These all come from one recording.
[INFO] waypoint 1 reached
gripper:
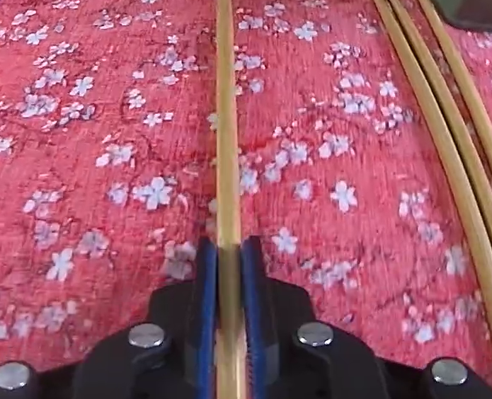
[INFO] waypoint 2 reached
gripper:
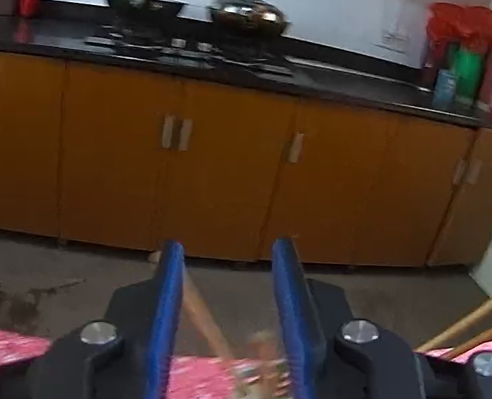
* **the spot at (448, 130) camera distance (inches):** 61.9
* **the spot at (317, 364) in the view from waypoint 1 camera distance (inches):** 3.1
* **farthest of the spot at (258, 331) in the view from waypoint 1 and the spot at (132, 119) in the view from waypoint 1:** spot at (132, 119) in the view from waypoint 1
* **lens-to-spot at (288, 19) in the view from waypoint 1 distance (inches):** 7.9
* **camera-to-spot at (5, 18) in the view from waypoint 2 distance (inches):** 58.5
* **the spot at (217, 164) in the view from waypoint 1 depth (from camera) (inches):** 5.8
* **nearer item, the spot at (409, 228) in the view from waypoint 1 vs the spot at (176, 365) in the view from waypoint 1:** spot at (176, 365) in the view from waypoint 1
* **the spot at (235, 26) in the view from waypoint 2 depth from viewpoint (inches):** 58.3
